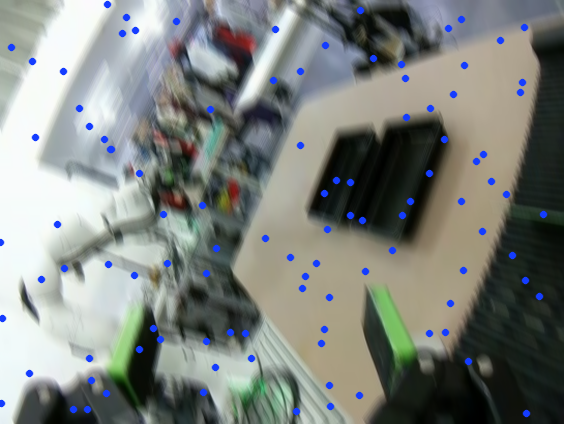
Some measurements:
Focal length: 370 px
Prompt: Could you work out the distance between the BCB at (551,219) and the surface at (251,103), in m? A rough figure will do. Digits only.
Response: 1.9

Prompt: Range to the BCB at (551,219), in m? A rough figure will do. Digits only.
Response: 0.3

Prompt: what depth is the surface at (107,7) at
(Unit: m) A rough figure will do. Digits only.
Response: 3.6

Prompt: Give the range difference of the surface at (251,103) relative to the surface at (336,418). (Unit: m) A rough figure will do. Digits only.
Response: 1.4

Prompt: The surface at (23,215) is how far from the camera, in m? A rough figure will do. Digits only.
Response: 3.6

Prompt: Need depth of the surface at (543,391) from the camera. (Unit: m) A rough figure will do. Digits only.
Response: 0.2

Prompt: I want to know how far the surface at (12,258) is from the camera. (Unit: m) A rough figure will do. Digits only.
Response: 3.5

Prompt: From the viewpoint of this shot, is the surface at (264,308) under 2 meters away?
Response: Yep

